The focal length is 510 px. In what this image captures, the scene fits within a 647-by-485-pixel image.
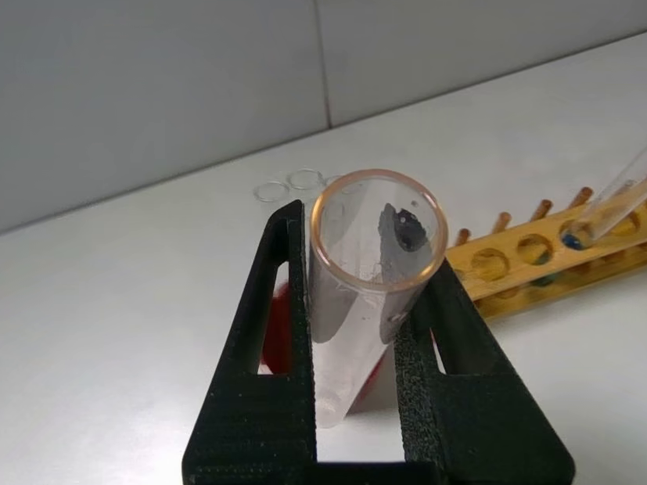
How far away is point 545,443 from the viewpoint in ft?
0.233

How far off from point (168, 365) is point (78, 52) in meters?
0.240

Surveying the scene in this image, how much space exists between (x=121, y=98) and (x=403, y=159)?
243 millimetres

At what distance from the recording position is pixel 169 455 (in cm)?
37.0

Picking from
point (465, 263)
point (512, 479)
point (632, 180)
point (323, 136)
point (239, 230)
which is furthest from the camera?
point (323, 136)

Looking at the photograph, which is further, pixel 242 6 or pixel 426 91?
pixel 426 91

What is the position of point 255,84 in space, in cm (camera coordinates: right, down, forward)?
(-5.5, -12.8, 40.5)

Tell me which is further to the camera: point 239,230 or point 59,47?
point 239,230

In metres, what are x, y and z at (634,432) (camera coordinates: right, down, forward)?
(0.211, 0.129, 0.351)

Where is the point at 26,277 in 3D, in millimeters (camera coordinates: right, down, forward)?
(-270, 32, 444)

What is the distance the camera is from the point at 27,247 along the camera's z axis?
1.502ft

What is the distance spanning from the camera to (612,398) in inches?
14.24

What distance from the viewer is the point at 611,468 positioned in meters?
0.343

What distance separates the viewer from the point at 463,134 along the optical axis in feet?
1.524

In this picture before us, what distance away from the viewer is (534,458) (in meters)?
0.069

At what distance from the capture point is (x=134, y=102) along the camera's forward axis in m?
0.383

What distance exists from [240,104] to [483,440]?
0.387 meters

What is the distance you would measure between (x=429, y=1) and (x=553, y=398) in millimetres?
307

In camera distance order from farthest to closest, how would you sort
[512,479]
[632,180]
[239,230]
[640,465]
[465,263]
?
1. [239,230]
2. [640,465]
3. [465,263]
4. [632,180]
5. [512,479]

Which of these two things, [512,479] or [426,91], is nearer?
[512,479]

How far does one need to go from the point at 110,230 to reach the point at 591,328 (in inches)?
16.12

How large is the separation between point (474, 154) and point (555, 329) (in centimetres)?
16.5

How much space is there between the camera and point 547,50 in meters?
0.481
